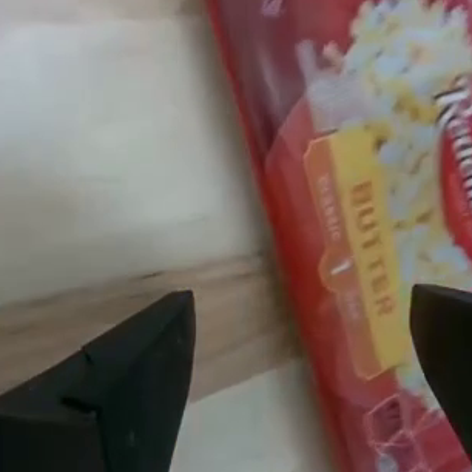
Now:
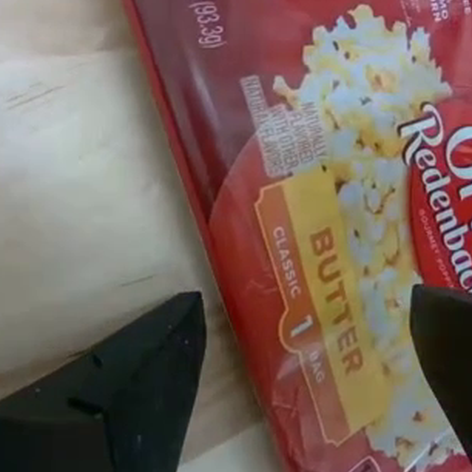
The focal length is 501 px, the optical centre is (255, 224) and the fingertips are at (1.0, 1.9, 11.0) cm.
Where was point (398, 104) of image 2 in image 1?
[435, 75]
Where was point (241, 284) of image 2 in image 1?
[289, 224]
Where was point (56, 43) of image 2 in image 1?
[141, 6]
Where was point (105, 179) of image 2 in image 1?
[176, 125]
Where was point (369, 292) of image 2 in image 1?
[402, 244]
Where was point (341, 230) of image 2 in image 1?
[379, 185]
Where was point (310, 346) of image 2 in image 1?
[347, 286]
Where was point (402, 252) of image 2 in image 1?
[434, 211]
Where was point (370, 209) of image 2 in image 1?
[406, 168]
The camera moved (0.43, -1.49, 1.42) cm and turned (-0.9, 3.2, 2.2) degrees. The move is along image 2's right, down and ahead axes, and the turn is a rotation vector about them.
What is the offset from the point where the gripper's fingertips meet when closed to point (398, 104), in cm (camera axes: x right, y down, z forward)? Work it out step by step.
In image 1: (435, 75)
Lens distortion: small
Corrected for the turn = (435, 75) rotated by (0.9, -3.2, -2.2) degrees = (399, 63)
Shift in y = 63 - 104 = -41 px
Pixels from centre = 63 - 224 = -161 px
Depth = (focal length * move down - pixels from centre * move ahead) / shift = (501 * (-1.49) - (-161) * 1.42) / (-41) = (-746.49 - (-228.62)) / (-41) = -517.87 / (-41) = 12.6 cm
Right of the camera = (x - centre x) * depth / focal length = (398 - 255) * 12.6 / 501 = 3.6 cm
Down from the camera = (y - centre y) * depth / focal length = (104 - 224) * 12.6 / 501 = -3.0 cm
From the fingertips = (right, down, depth) - fingertips = (3.6, -3.0, 12.6) - (1.0, 1.9, 11.0) = (2.6, -4.9, 1.6) cm
Between the fingers? no
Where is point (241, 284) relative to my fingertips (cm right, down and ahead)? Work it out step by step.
In image 1: (289, 224)
Lens distortion: small
Corrected for the turn = (289, 224) rotated by (0.9, -3.2, -2.2) degrees = (261, 215)
Shift in y = 215 - 284 = -69 px
Pixels from centre = 215 - 224 = -9 px
Depth = (focal length * move down - pixels from centre * move ahead) / shift = (501 * (-1.49) - (-9) * 1.42) / (-69) = (-746.49 - (-12.78)) / (-69) = -733.71 / (-69) = 10.6 cm
Right of the camera = (x - centre x) * depth / focal length = (241 - 255) * 10.6 / 501 = -0.3 cm
Down from the camera = (y - centre y) * depth / focal length = (284 - 224) * 10.6 / 501 = 1.3 cm
From the fingertips = (right, down, depth) - fingertips = (-0.3, 1.3, 10.6) - (1.0, 1.9, 11.0) = (-1.3, -0.6, -0.4) cm
Between the fingers? yes
